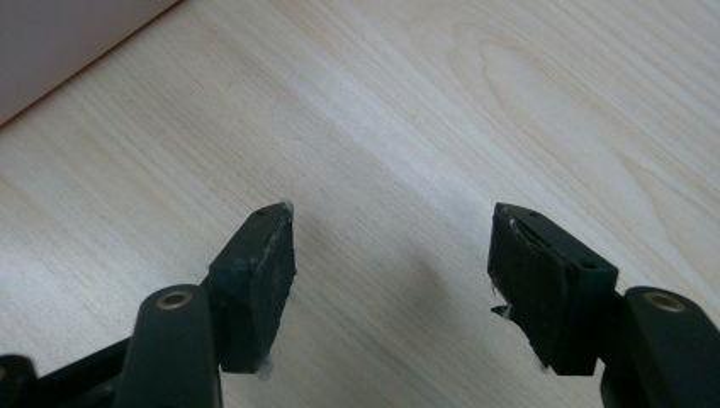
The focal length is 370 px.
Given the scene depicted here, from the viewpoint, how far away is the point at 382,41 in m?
0.141

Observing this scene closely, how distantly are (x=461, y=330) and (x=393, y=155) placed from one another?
62 millimetres

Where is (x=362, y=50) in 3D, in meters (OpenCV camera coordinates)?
(0.001, -0.058, 0.139)

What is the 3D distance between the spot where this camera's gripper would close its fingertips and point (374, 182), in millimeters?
20

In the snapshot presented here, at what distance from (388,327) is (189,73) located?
10.7cm

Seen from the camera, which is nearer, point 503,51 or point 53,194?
point 53,194

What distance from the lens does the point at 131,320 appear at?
0.104 metres

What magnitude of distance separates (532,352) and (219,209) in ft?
0.362

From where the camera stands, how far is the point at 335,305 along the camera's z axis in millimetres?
114

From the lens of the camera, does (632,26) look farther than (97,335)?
Yes

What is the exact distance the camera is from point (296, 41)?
13.5 centimetres

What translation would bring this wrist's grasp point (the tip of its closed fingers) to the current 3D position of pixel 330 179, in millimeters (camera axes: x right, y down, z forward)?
(-19, -15, 12)

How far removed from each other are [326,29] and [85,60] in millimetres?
81

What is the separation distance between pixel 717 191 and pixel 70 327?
233 mm

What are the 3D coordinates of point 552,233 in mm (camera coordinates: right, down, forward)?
(41, 6, 78)

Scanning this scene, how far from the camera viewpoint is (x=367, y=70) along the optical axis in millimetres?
137

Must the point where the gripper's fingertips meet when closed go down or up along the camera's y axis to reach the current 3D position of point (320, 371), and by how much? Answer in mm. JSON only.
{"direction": "down", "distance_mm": 43}

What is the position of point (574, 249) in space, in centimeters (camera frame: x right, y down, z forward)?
(4.2, 0.9, 7.2)

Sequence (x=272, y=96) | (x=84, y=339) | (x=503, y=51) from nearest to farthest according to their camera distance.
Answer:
(x=84, y=339) → (x=272, y=96) → (x=503, y=51)

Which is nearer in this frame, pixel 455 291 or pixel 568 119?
pixel 455 291

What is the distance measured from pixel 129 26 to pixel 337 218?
93 mm

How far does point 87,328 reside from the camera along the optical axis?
0.334 ft

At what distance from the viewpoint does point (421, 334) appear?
11.5cm

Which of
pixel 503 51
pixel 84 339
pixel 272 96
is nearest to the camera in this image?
pixel 84 339

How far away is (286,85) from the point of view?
130 mm

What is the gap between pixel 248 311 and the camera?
2.60 inches

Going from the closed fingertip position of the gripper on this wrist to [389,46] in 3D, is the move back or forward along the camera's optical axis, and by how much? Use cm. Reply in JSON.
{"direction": "forward", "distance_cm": 2.9}
